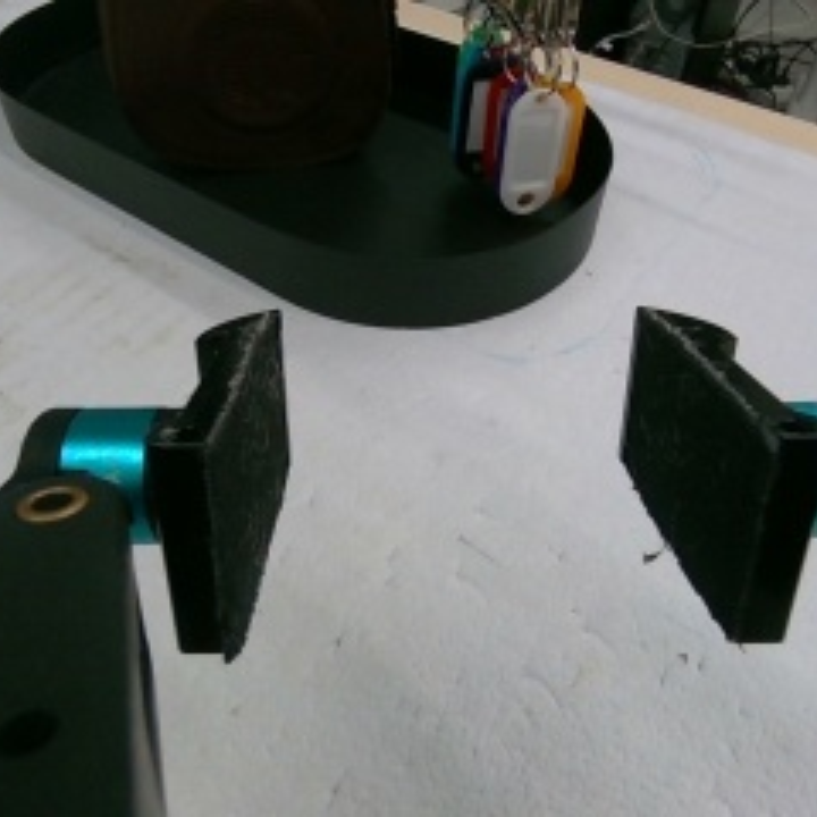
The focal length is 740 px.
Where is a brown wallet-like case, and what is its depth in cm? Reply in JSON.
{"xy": [246, 66], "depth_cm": 28.5}
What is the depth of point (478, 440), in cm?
22.3
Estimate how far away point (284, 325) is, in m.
0.255
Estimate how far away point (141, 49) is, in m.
0.274
